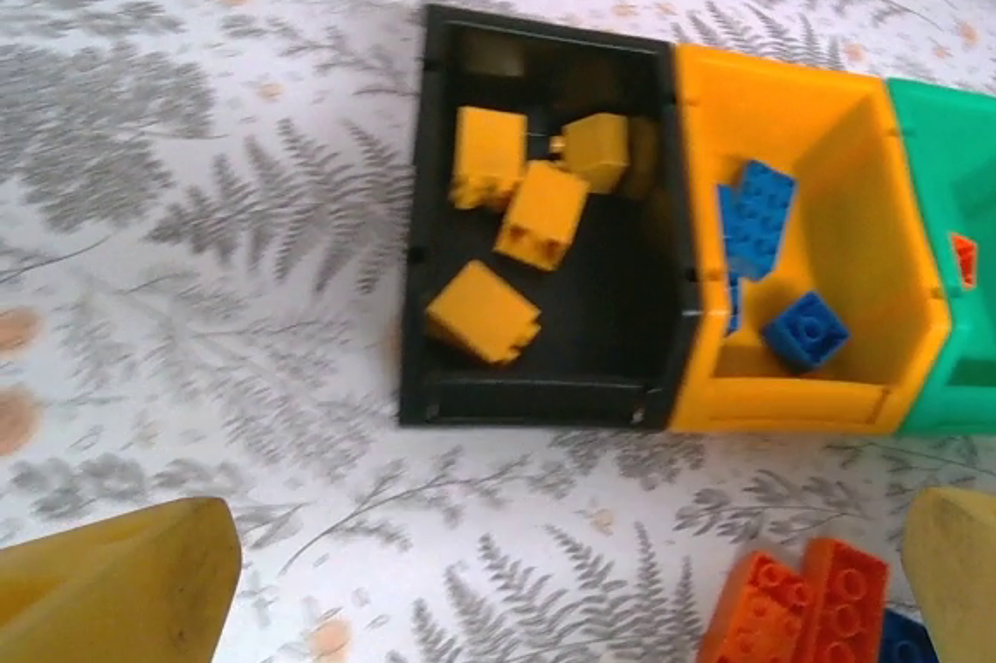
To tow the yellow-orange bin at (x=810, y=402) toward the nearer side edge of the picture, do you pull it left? No.
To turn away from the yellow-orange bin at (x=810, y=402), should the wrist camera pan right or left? Left.
